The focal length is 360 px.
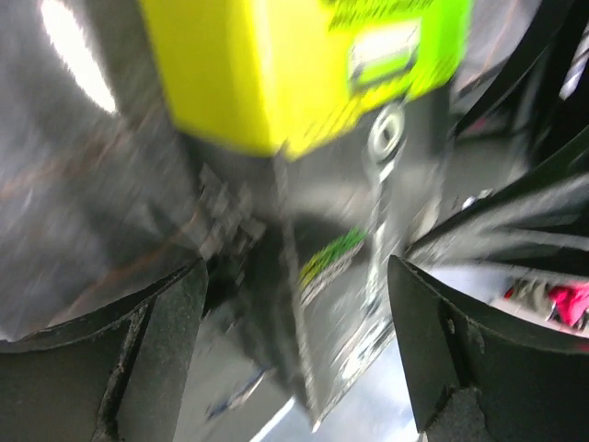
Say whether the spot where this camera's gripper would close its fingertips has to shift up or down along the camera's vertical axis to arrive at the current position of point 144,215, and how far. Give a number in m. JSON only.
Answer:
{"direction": "up", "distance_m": 0.021}

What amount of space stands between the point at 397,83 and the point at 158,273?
110 millimetres

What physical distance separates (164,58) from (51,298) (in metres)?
0.083

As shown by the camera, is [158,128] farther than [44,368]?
Yes

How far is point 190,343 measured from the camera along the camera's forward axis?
5.01 inches

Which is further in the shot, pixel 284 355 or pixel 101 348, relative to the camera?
pixel 284 355

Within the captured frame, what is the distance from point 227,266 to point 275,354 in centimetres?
4.4

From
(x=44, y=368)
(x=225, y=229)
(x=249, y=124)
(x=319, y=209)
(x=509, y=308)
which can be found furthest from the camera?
(x=509, y=308)

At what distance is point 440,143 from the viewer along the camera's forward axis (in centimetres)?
15.5

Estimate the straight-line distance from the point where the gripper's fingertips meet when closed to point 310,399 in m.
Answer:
0.059

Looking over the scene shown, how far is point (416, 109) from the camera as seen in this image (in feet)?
0.429

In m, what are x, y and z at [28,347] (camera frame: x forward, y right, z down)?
(0.064, -0.049, 0.023)

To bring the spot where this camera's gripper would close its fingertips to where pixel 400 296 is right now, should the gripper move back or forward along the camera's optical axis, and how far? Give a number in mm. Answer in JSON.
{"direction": "back", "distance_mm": 20}

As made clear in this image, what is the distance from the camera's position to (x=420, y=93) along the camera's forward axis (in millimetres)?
129

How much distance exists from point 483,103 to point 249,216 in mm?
131

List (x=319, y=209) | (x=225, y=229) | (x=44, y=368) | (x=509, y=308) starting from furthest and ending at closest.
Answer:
(x=509, y=308), (x=225, y=229), (x=319, y=209), (x=44, y=368)

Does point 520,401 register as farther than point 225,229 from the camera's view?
No

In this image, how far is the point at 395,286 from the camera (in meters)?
0.136

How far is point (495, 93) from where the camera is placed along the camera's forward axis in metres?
0.167

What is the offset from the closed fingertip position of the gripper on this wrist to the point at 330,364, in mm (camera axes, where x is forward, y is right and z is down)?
(7, 15, 43)

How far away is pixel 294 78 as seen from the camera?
0.085m

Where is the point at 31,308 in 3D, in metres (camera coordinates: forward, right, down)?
(0.110, -0.083, 0.026)

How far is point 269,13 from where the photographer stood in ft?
0.243

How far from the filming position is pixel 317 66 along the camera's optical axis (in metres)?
0.088

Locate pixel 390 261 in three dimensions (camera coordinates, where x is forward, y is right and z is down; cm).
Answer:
(14.7, 3.7, 1.6)

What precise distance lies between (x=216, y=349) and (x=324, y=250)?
91mm

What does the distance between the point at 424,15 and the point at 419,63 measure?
0.048 feet
